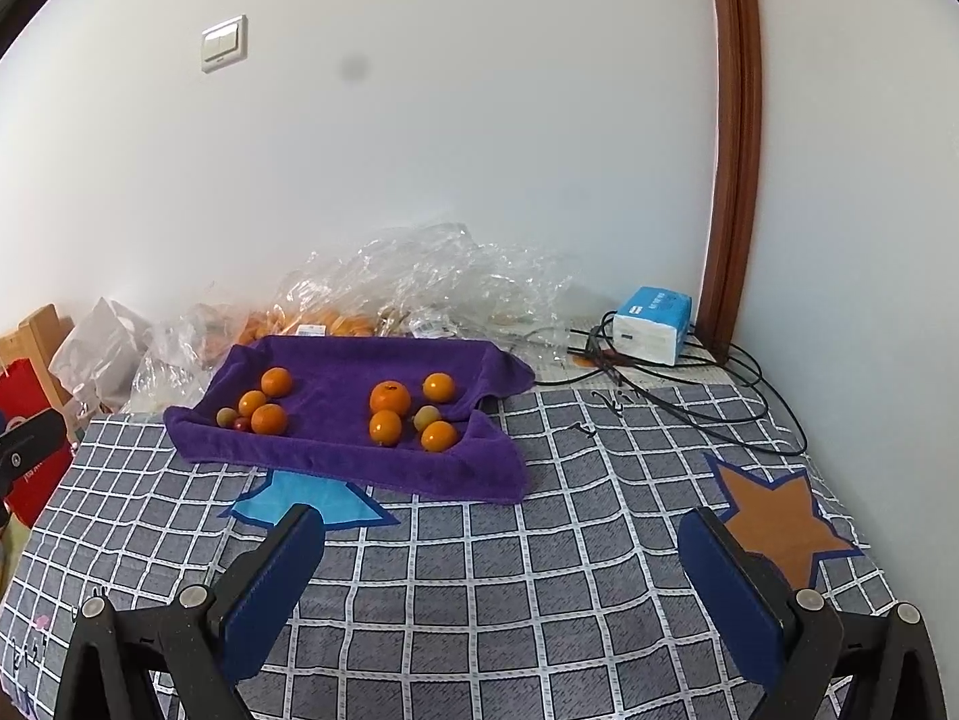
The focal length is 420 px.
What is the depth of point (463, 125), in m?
0.51
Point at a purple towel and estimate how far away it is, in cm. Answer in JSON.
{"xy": [333, 372], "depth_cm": 50.3}
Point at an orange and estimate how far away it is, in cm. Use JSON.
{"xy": [390, 396], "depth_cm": 40.9}
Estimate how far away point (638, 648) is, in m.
0.22
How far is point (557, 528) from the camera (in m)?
0.31
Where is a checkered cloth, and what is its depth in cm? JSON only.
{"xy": [532, 653], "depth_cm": 22.6}
